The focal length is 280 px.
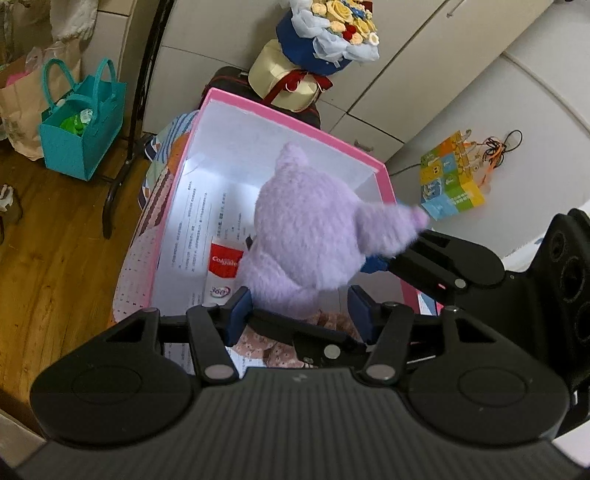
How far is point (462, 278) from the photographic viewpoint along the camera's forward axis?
0.14 m

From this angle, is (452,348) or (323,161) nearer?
(452,348)

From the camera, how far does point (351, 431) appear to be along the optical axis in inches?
1.66

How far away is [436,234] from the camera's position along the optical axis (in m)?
0.17

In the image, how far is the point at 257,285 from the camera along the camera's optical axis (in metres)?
0.14

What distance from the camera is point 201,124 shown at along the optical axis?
0.791ft

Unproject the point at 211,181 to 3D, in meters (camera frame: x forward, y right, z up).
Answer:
(0.296, -0.096, 0.053)

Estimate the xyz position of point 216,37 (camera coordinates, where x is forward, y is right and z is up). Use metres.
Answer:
(0.660, -0.245, 0.573)

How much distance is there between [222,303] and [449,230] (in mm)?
858

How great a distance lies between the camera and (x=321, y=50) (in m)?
0.49

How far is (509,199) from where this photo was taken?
0.67 meters

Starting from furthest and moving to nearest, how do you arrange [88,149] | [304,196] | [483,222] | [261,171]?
1. [483,222]
2. [88,149]
3. [261,171]
4. [304,196]

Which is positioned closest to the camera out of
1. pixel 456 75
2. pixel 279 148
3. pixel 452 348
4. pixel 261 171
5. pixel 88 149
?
pixel 452 348

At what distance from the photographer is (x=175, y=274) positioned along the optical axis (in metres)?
0.23

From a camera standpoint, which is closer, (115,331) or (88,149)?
(115,331)

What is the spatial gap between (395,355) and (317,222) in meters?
0.08

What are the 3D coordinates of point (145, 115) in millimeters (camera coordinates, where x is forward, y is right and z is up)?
(858, -571, 424)

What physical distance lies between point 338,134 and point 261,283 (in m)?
1.04

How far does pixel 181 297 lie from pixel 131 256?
0.202 ft

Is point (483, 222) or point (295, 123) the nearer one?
point (295, 123)

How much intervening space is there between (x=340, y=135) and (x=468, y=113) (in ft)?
1.81

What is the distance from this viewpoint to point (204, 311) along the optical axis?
97mm

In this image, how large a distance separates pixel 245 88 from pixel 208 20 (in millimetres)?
262
